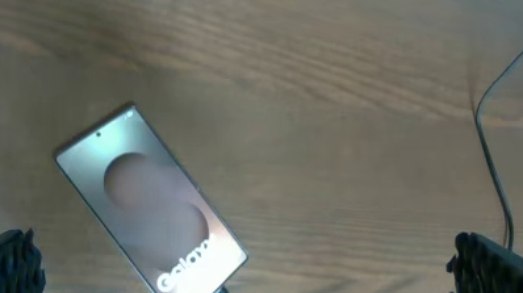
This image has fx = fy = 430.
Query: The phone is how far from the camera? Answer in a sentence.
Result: From the lens, the phone is about 34.9 cm away.
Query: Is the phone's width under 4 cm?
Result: no
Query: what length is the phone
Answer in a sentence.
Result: The overall length of the phone works out to 16.6 cm.
